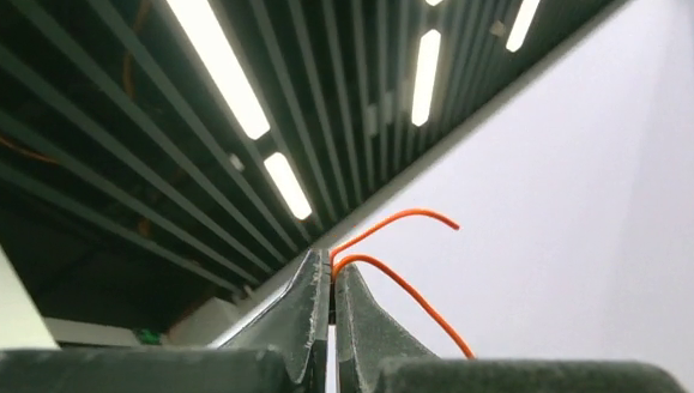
Need depth of the point at (120,255) from the camera.
Answer: ~271 cm.
Is the point at (162,210) in excess of 200 cm from the lens? Return a boolean.
Answer: True
How far away does the point at (565,188) sit from the point where this was shot?
Answer: ~77 cm.
Measured from the camera, is the point at (65,301) farther than the point at (277,231)? Return a boolean.
Answer: False
distance from camera to the point at (388,30)?
Answer: ~281 cm.
How far does the camera sit from the point at (225,104)?
Answer: ~229 cm.
